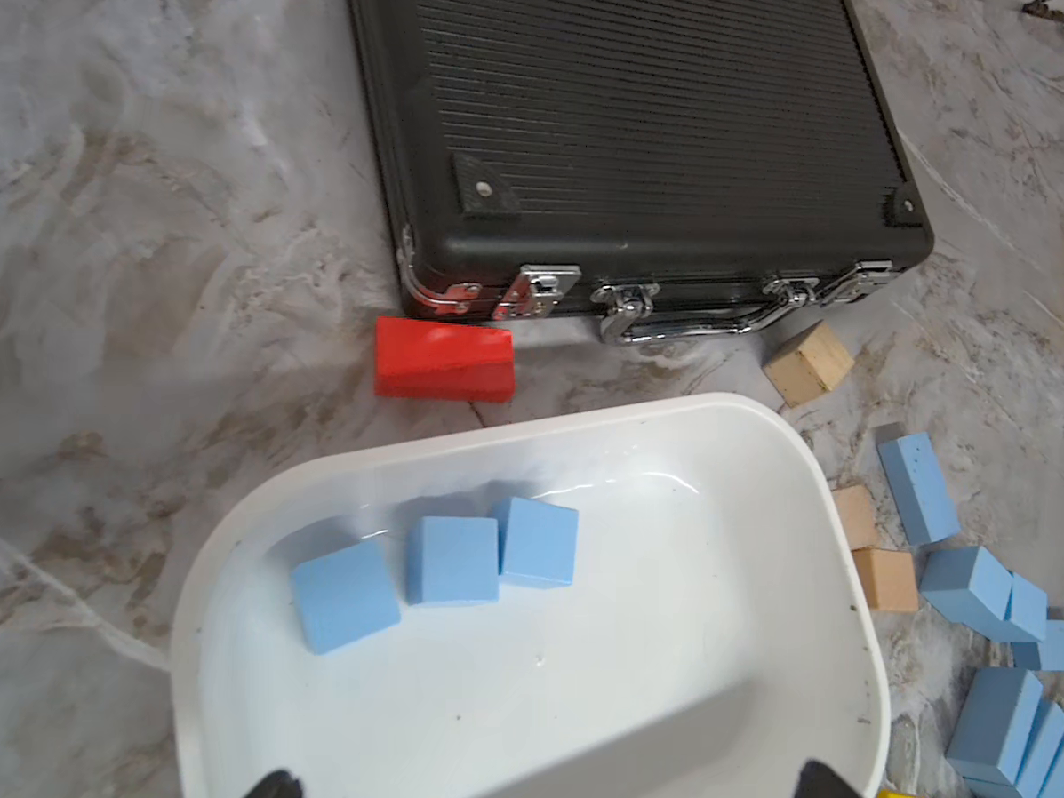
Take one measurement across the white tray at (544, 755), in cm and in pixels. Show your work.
True size ≈ 24.6 cm
Opposite edges: (178, 760), (877, 648)
Size in the image = √((877 - 178)² + (760 - 648)²) = 708 px
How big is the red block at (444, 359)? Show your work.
True size ≈ 5.9 cm
Opposite edges: (376, 356), (513, 363)
Size in the image = √((513 - 376)² + (363 - 356)²) = 137 px
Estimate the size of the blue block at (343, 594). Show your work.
True size ≈ 2.9 cm
Opposite edges: (329, 555), (359, 638)
Size in the image = √((359 - 329)² + (638 - 555)²) = 88 px
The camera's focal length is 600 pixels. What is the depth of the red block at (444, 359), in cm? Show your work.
Depth = focal length × true size / size in the image = 600 × 5.9 / 137 = 25.8 cm
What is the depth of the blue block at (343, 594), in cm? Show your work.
Depth = focal length × true size / size in the image = 600 × 2.9 / 88 = 19.8 cm
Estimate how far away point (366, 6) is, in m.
0.252
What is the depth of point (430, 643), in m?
0.238
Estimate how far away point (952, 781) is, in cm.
33.2
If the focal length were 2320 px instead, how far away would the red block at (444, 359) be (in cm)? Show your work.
Depth = focal length × true size / size in the image = 2320 × 5.9 / 137 = 99.9 cm
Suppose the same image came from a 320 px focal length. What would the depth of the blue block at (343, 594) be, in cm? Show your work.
Depth = focal length × true size / size in the image = 320 × 2.9 / 88 = 10.5 cm
